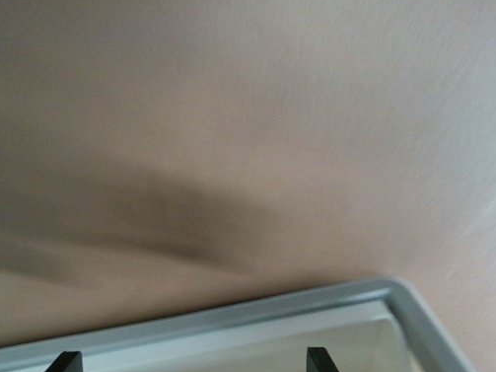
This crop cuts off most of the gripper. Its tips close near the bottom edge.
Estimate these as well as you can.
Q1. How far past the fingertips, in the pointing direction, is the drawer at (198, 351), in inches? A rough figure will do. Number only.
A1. 2

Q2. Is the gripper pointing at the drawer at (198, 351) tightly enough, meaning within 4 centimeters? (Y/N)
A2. Y

